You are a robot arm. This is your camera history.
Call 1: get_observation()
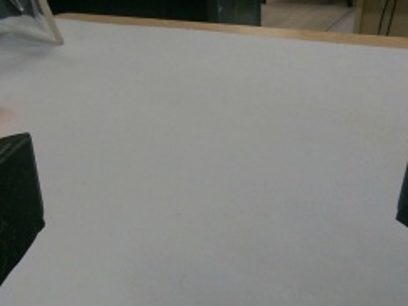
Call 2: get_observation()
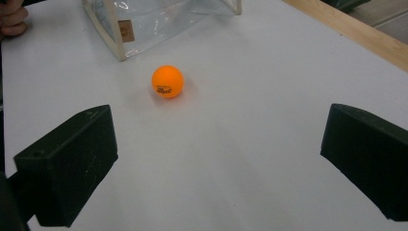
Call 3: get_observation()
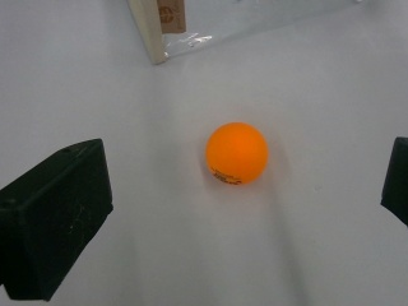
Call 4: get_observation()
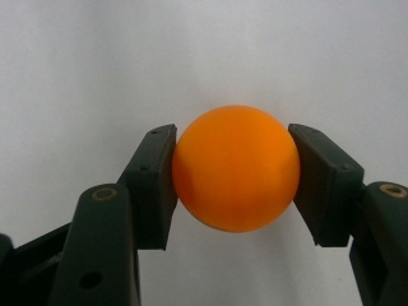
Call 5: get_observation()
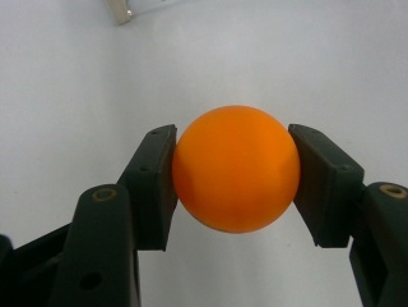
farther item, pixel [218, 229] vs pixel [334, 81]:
pixel [334, 81]
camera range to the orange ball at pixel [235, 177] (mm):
83
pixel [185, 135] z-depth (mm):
94
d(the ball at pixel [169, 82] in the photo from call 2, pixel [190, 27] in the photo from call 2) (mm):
168
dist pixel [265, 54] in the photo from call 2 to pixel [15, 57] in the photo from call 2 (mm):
396
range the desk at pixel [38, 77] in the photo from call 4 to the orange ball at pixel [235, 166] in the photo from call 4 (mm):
108
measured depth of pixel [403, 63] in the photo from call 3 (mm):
205
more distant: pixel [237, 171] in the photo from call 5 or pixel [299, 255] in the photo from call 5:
pixel [299, 255] in the photo from call 5
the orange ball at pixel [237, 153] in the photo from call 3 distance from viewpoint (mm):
160
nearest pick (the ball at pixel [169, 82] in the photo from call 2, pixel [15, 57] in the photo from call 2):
ball at pixel [169, 82] in the photo from call 2
